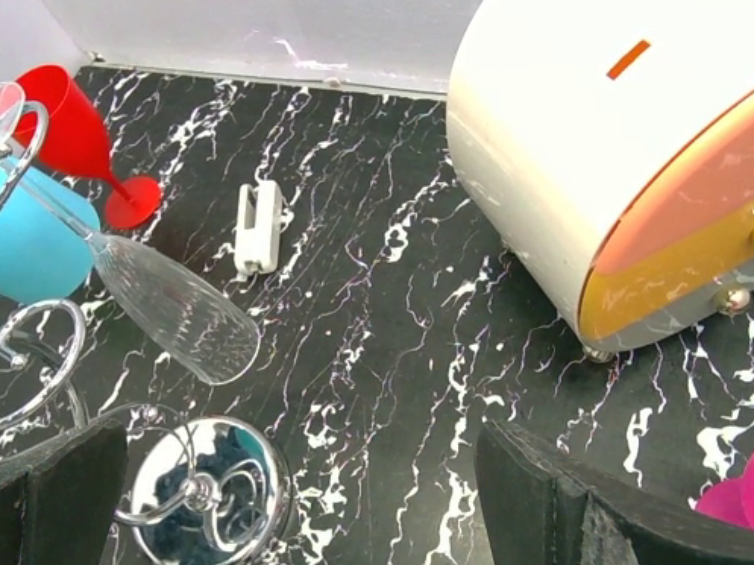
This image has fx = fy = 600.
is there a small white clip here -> yes
